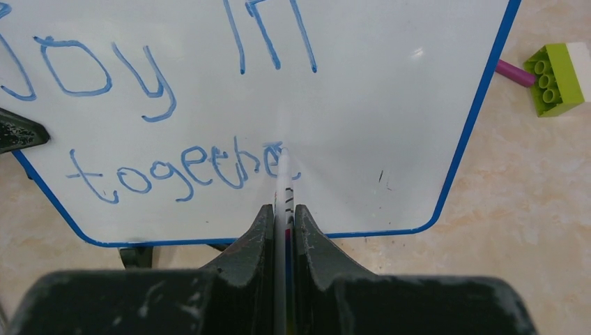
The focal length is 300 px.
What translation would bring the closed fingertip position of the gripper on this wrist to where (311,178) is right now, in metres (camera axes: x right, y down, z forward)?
(0.015, -0.014, 0.069)

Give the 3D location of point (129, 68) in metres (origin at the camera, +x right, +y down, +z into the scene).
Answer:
(-0.093, -0.056, 0.167)

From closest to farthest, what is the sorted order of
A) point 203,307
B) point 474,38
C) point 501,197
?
1. point 203,307
2. point 474,38
3. point 501,197

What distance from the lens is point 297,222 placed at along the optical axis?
11.4 centimetres

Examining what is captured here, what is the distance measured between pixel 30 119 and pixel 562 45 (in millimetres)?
447

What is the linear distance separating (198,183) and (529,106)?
335mm

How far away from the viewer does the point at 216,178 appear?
8.50 inches

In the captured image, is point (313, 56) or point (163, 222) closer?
point (313, 56)

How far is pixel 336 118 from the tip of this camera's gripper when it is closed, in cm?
7.2

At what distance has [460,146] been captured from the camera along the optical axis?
0.20 meters

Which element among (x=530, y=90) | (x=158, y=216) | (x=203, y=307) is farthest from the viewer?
(x=530, y=90)

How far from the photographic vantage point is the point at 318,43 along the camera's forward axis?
162mm

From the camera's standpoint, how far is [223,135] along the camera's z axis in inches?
7.68

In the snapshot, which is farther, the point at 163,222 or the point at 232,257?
the point at 163,222

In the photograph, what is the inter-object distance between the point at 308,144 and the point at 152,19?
0.368 feet

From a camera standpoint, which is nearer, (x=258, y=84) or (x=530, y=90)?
(x=258, y=84)

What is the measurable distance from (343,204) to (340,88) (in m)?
0.09

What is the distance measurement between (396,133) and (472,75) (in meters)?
0.05

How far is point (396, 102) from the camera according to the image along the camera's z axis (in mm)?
184

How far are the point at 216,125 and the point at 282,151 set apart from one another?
0.149ft

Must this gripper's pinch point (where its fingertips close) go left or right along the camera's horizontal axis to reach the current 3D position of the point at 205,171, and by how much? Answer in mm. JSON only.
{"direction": "left", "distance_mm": 60}

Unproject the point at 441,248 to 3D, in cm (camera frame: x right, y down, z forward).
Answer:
(13.4, 7.3, 27.6)

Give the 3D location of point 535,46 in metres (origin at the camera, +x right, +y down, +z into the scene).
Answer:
(0.264, -0.135, 0.328)

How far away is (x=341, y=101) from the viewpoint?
0.18 meters

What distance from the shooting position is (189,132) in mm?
193

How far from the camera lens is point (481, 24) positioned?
15.8 centimetres

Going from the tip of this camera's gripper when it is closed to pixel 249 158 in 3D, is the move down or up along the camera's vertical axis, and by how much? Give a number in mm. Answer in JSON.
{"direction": "up", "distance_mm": 28}
